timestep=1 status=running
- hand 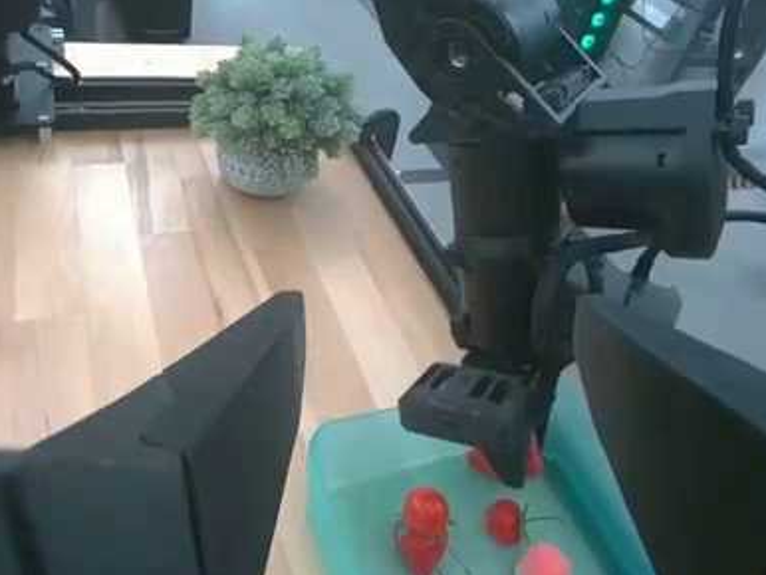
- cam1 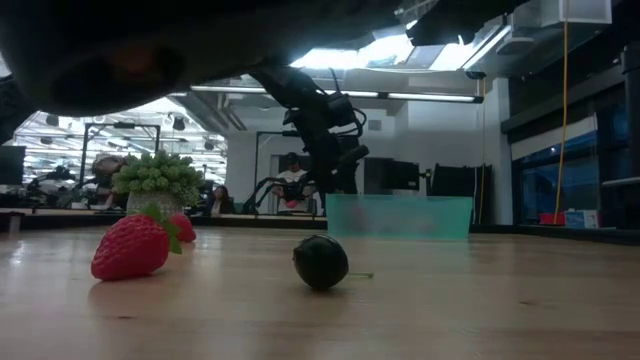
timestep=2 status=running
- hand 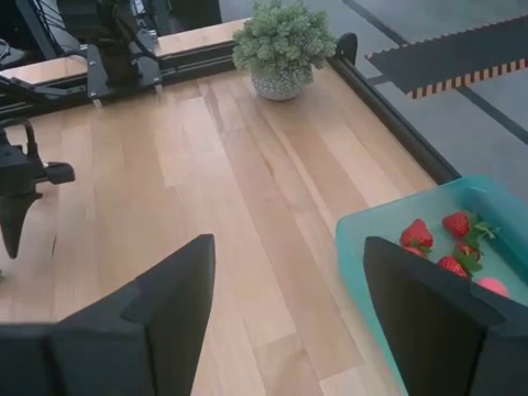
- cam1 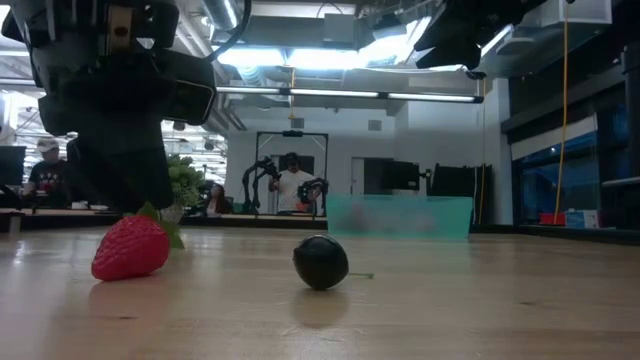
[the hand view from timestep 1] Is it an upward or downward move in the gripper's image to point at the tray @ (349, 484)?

down

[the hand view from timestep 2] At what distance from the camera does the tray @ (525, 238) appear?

354 mm

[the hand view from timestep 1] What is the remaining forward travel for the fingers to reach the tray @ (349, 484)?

234 mm

